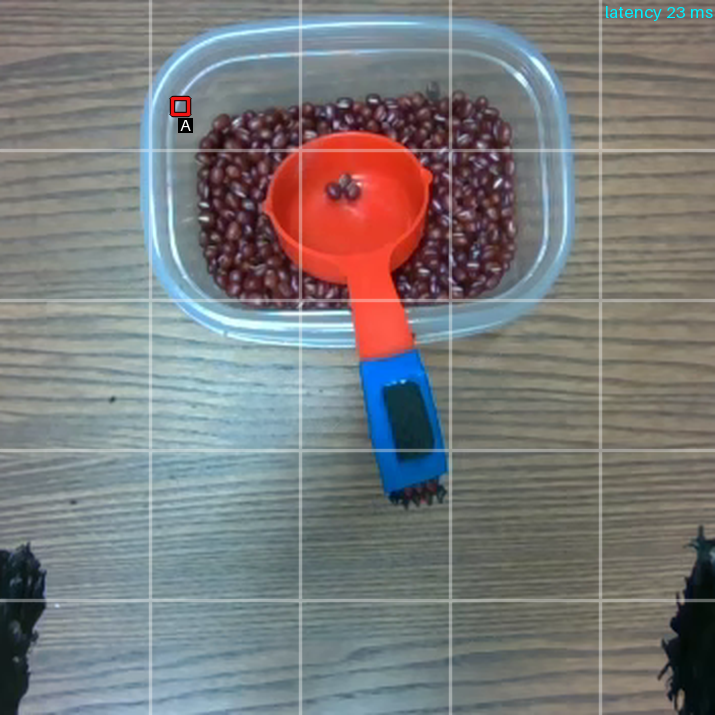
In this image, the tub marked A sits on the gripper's left.
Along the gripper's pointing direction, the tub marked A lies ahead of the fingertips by nineteen centimetres.
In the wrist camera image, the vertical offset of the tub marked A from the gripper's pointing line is five centimetres up.
